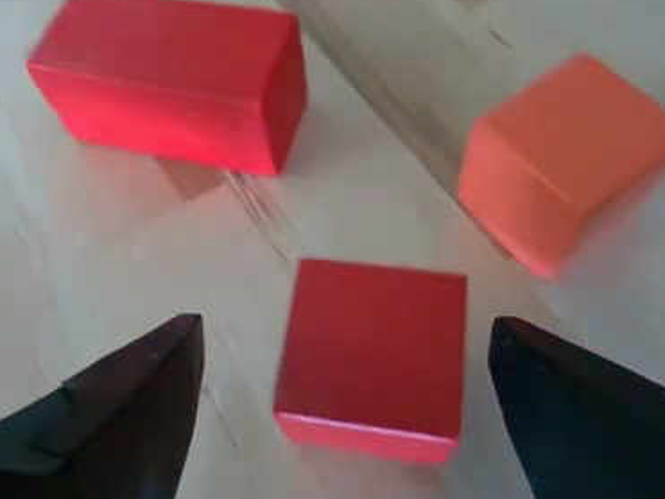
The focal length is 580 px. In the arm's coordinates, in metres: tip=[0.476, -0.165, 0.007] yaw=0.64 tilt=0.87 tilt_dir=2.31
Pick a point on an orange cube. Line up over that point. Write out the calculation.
Orange cube: pixel (570, 158)
Where the gripper would land: (358, 345)
Gap right in the picture ≈ 0.043 m
Gap up in the picture ≈ 0.031 m
Picture right, in the arm's axes = (cos(yaw), sin(yaw)) = (cos(0.64), sin(0.64)) = (0.802, 0.597)
Picture up, in the arm's axes = (-sin(yaw), cos(yaw)) = (-0.597, 0.802)
Move = gap right × picture right + gap up × picture up = 0.043 × (0.802, 0.597) + 0.031 × (-0.597, 0.802) = (0.016, 0.051) m
Target = tip + move = (0.476, -0.165) + (0.016, 0.051) = (0.492, -0.114) m
Distance to move = √(0.016² + 0.051²) = 0.053 m
Lined up already (within 0.02 m)? 0.053 ≥ 0.02, so no
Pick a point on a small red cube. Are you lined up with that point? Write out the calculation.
Small red cube: pixel (371, 358)
Where the gripper would land: (358, 345)
Gap right in the picture ≈ 0.002 m
Gap up in the picture ≈ -0.007 m
Picture right, in the arm's axes = (cos(yaw), sin(yaw)) = (cos(0.64), sin(0.64)) = (0.802, 0.597)
Picture up, in the arm's axes = (-sin(yaw), cos(yaw)) = (-0.597, 0.802)
Move = gap right × picture right + gap up × picture up = 0.002 × (0.802, 0.597) + (-0.007) × (-0.597, 0.802) = (0.006, -0.004) m
Target = tip + move = (0.476, -0.165) + (0.006, -0.004) = (0.482, -0.169) m
Distance to move = √(0.006² + (-0.004)²) = 0.007 m
Lined up (within 0.02 m)? 0.007 < 0.02, so yes
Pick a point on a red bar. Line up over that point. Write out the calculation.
Red bar: pixel (171, 78)
Where the gripper would land: (358, 345)
Gap right in the picture ≈ -0.038 m
Gap up in the picture ≈ 0.059 m
Picture right, in the arm's axes = (cos(yaw), sin(yaw)) = (cos(0.64), sin(0.64)) = (0.802, 0.597)
Picture up, in the arm's axes = (-sin(yaw), cos(yaw)) = (-0.597, 0.802)
Move = gap right × picture right + gap up × picture up = -0.038 × (0.802, 0.597) + 0.059 × (-0.597, 0.802) = (-0.066, 0.025) m
Target = tip + move = (0.476, -0.165) + (-0.066, 0.025) = (0.410, -0.140) m
Distance to move = √((-0.066)² + 0.025²) = 0.071 m
Lined up already (within 0.02 m)? 0.071 ≥ 0.02, so no
